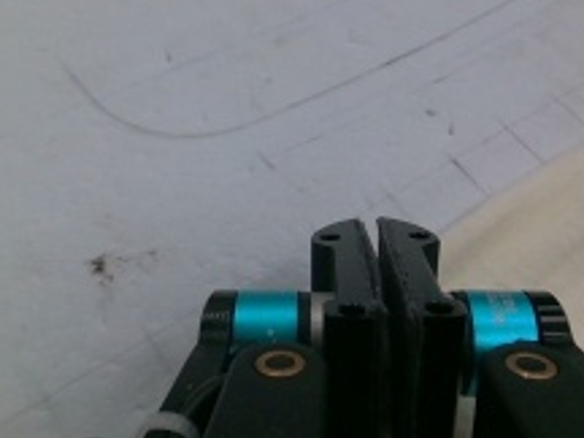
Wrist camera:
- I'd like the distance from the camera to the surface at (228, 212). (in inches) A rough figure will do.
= 5
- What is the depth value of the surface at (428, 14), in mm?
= 168
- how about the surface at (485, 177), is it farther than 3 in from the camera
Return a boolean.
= true
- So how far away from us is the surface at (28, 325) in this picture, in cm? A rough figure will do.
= 11
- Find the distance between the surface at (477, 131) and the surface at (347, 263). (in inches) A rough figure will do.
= 3
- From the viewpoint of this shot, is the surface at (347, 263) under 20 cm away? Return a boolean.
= true
